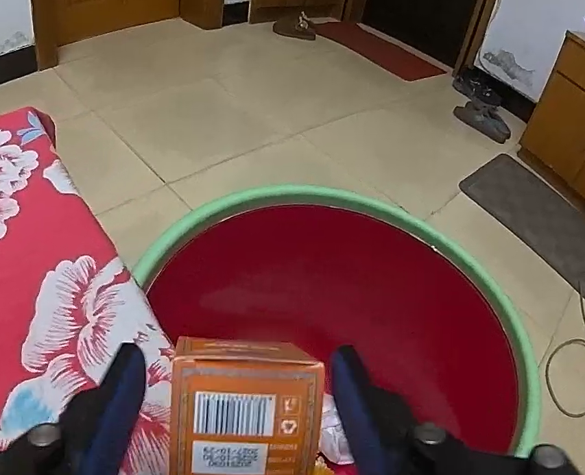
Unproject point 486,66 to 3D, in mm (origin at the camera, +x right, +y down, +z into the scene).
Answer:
(1071, -918, 1981)

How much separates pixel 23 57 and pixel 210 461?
1812mm

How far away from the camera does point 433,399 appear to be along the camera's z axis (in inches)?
11.64

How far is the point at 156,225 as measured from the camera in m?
0.964

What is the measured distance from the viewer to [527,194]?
54.72 inches

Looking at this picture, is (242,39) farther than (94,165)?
Yes

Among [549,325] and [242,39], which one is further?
[242,39]

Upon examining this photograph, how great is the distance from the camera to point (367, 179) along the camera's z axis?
1243mm

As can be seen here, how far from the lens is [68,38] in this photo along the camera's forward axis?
1627 millimetres

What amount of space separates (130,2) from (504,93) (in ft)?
6.524

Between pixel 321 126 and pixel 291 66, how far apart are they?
50.0 centimetres

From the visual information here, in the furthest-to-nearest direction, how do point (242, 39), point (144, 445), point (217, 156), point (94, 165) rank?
point (242, 39) → point (217, 156) → point (94, 165) → point (144, 445)

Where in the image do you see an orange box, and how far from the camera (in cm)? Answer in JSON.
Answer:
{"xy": [246, 414], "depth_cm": 10.8}

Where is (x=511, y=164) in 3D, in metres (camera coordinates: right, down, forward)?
(0.895, -0.295, 1.529)

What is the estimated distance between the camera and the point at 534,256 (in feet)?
3.796

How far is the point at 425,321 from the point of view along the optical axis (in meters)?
0.303

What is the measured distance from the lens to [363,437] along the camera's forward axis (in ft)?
0.282

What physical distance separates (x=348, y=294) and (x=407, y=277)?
0.174ft
